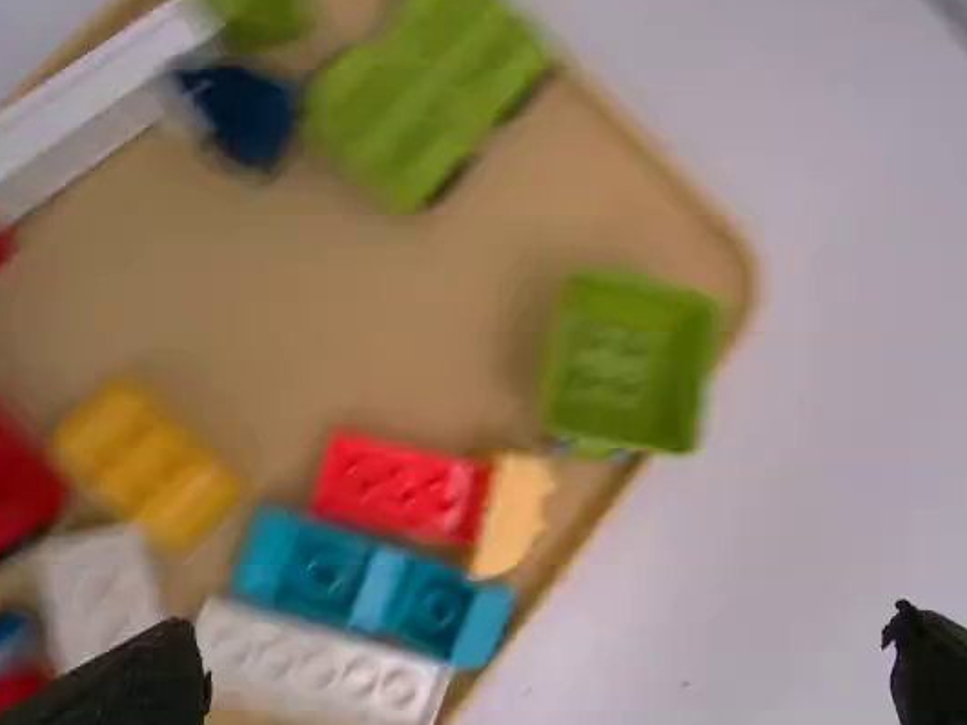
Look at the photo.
[INFO] the yellow block forward distance from tips along the gripper's axis: 6 inches
[INFO] left or right from the gripper to the yellow block: Left
